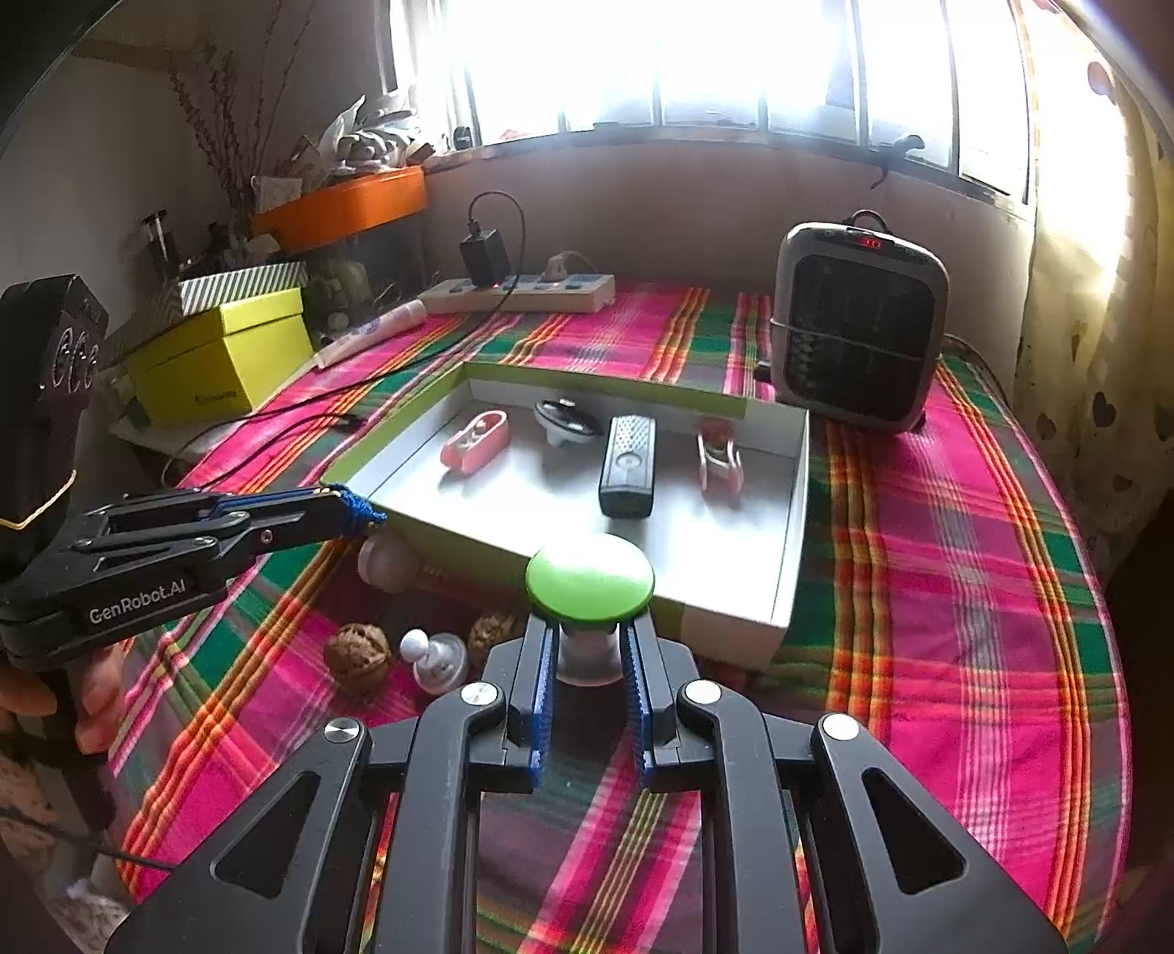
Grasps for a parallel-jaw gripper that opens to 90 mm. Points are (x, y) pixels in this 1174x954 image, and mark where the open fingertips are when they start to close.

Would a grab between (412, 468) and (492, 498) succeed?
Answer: No

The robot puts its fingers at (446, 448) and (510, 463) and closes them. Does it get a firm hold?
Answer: Yes

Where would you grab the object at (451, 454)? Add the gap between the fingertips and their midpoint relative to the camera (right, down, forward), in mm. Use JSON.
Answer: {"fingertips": [[437, 454], [498, 473]], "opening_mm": 53, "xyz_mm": [-72, -18, 274]}

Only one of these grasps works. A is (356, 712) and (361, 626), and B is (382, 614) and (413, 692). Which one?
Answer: A

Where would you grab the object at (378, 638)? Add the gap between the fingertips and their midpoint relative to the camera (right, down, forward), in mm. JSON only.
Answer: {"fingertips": [[357, 622], [384, 717]], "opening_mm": 53, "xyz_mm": [-93, 75, 171]}

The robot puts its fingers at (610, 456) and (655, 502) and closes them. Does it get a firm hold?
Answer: No

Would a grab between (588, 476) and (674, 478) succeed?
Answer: Yes

